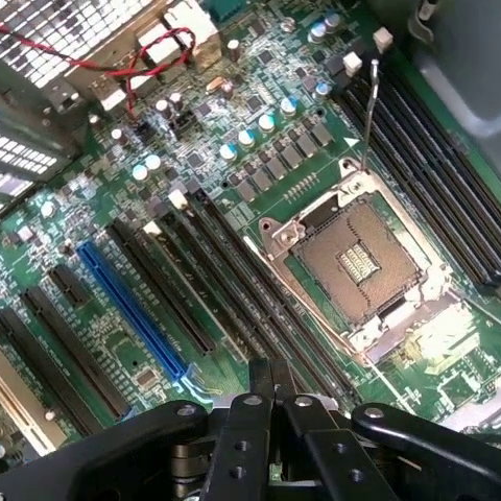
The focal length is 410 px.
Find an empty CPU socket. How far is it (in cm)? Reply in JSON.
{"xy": [363, 261], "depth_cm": 22.9}
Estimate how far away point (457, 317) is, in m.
0.23
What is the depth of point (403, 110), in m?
0.22
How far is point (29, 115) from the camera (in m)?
0.19
